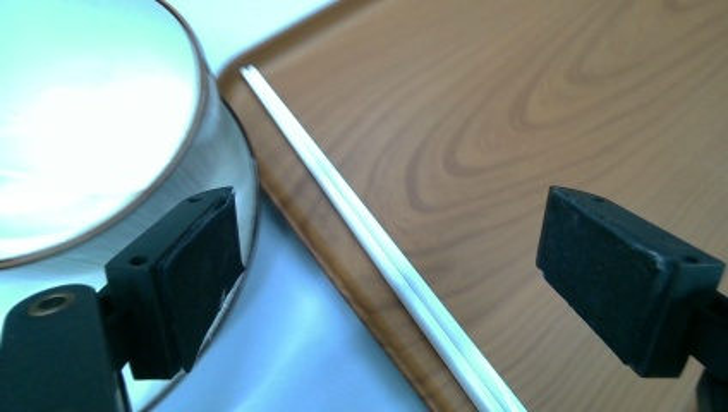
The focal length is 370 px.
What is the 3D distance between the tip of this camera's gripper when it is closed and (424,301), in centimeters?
6.2

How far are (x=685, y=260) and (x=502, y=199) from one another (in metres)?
0.117

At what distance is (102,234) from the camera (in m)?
0.104

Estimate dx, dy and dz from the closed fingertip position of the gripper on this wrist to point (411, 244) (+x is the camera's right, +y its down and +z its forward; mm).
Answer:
(12, 10, 61)

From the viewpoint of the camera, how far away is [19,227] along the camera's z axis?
154 mm

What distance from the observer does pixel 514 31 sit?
221 mm

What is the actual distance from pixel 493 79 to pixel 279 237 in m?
0.145

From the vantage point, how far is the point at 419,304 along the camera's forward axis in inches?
6.38

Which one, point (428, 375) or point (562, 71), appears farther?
point (562, 71)

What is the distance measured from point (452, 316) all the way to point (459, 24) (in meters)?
0.170

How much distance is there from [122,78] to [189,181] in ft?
0.253

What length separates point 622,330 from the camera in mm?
74

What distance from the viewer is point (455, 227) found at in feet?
0.581

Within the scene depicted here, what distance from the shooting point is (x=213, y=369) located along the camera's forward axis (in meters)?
0.158

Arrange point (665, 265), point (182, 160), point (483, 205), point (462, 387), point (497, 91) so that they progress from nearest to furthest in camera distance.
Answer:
1. point (665, 265)
2. point (182, 160)
3. point (462, 387)
4. point (483, 205)
5. point (497, 91)

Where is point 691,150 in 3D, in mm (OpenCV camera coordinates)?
(172, -29, 194)

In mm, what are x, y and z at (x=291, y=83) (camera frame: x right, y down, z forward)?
(-41, -68, 207)

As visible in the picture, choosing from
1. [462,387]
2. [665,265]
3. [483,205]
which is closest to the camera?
[665,265]

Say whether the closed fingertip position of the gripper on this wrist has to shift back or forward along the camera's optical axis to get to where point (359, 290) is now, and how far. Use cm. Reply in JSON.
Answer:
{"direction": "forward", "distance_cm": 5.3}

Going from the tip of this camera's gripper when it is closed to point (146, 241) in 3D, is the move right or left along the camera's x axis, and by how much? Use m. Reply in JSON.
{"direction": "left", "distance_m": 0.053}

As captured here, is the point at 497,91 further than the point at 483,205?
Yes

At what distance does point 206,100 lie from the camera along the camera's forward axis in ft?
0.405

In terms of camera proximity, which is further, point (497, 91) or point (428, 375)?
point (497, 91)

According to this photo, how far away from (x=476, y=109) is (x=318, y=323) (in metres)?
0.137

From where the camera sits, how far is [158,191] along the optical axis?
111 mm

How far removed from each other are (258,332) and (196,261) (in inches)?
3.80

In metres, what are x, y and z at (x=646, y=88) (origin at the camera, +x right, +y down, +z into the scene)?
(0.159, -0.066, 0.207)
